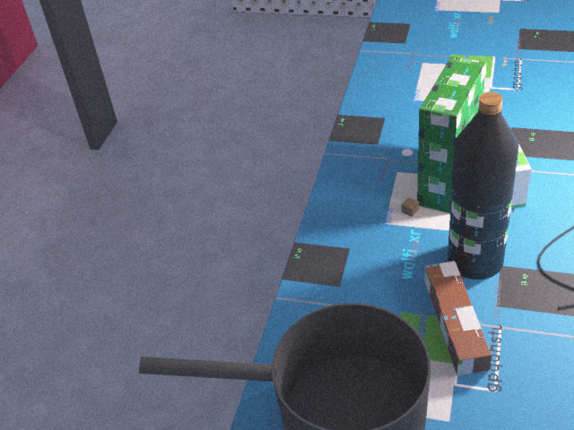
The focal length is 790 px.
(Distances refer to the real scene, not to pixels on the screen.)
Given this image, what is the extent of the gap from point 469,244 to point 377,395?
0.270m

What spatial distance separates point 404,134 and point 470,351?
54.2cm

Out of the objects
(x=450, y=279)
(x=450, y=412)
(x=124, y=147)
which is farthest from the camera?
(x=124, y=147)

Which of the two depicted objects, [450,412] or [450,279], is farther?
[450,279]

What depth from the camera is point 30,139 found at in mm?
2677

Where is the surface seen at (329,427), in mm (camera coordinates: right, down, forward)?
(57, 285, 1057)

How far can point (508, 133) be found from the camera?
106.6cm

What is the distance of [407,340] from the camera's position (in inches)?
41.41

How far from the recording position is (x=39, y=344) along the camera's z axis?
2019 mm

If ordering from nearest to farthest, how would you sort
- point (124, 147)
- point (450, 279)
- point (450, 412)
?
1. point (450, 412)
2. point (450, 279)
3. point (124, 147)

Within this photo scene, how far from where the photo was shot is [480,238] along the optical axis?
3.818 ft

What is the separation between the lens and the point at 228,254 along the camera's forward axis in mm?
2187

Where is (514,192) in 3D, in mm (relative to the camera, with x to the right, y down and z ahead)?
(377, -38, 1307)

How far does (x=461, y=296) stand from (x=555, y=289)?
15.7cm

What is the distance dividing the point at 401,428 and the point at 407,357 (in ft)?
0.475

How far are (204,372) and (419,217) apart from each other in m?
0.514

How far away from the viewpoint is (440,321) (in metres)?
1.155

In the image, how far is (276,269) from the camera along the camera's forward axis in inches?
83.84

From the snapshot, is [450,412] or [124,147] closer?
[450,412]

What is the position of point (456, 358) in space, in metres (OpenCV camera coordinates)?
(0.234, 0.199, 1.089)

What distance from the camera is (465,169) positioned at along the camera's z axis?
109.2cm

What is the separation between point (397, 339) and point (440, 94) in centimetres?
40.9
